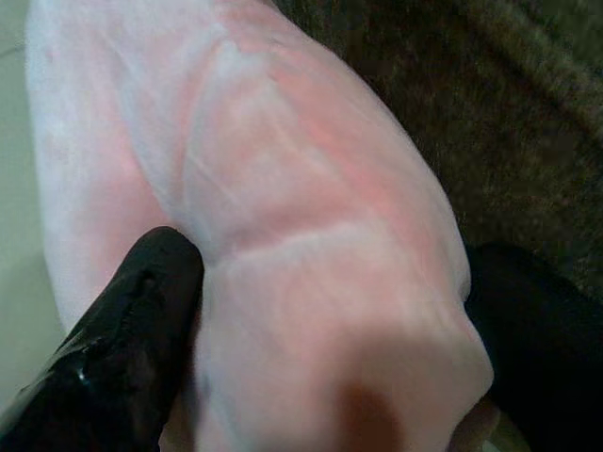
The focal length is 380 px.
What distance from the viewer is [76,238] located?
105 millimetres

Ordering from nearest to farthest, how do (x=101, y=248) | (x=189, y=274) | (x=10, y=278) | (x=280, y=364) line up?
(x=280, y=364), (x=189, y=274), (x=101, y=248), (x=10, y=278)

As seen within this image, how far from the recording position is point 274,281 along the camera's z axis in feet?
0.198

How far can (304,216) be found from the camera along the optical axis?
0.061 meters

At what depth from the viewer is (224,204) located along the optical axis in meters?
0.071

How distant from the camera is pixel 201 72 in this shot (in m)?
0.075

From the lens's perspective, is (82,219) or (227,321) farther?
(82,219)

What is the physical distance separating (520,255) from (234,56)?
0.071 metres

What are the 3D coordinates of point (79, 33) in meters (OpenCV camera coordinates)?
(-0.065, -0.055, 0.111)

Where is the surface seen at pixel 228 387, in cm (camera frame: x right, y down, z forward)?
(-1.3, 2.8, 6.7)

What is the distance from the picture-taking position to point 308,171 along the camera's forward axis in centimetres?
6.2

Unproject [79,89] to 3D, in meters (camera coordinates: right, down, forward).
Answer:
(-0.066, -0.040, 0.112)

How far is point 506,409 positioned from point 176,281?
6.7cm

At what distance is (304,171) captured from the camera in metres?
0.062

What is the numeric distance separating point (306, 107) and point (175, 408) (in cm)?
6.0

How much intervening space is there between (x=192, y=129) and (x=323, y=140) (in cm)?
2.9

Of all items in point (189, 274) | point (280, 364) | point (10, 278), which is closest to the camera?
point (280, 364)

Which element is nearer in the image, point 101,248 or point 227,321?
point 227,321

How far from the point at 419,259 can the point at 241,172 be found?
3.3cm

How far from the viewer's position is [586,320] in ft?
0.225

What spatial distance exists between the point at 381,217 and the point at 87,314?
0.170 ft

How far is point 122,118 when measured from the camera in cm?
9.8

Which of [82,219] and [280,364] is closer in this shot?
[280,364]
